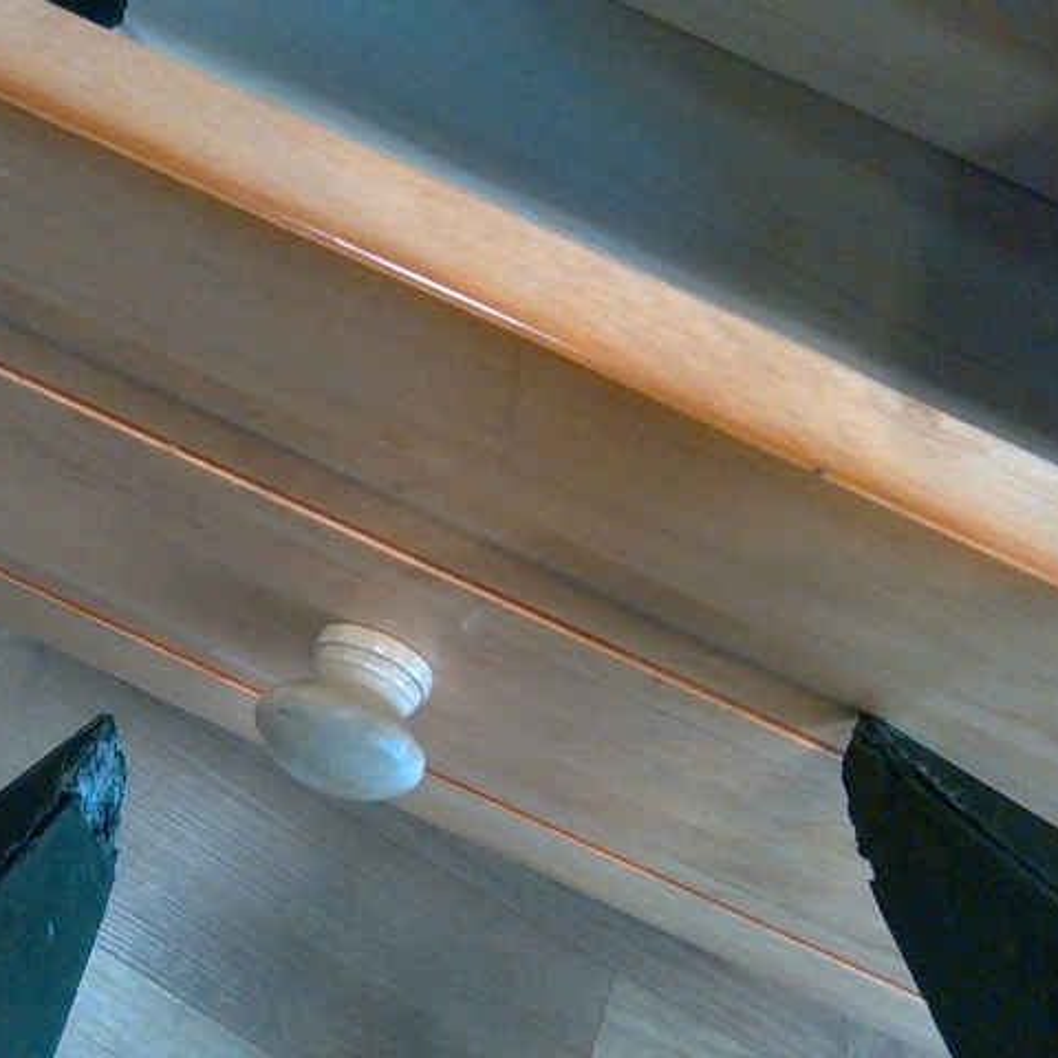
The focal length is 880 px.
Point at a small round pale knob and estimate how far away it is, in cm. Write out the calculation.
Pixel: (336, 732)
Endpoints: (335, 795), (349, 624)
Size in pixels = sqrt((349 - 335)^2 + (795 - 624)^2) = 172 px
True size ≈ 2.3 cm
Distance from the camera = focal length * true size / size in pixels = 880 * 2.3 / 172 = 11.8 cm
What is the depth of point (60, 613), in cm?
15.6
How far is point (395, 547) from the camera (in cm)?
9.6
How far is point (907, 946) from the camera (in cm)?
8.8
